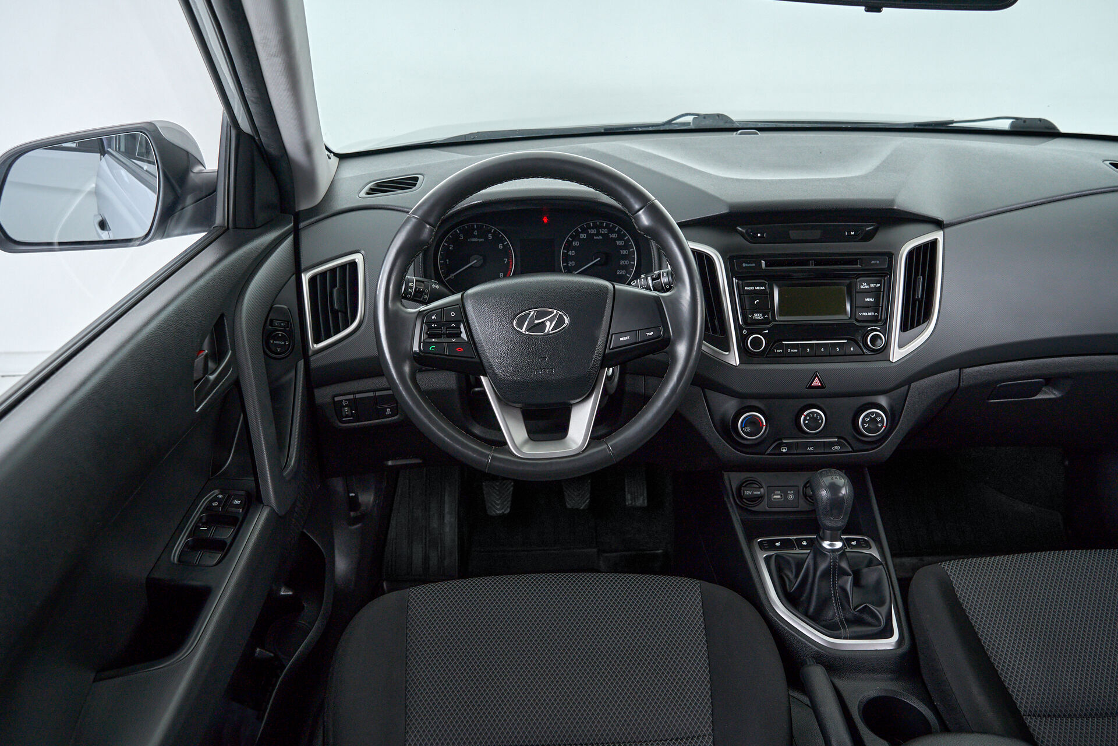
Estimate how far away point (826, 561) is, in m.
0.962
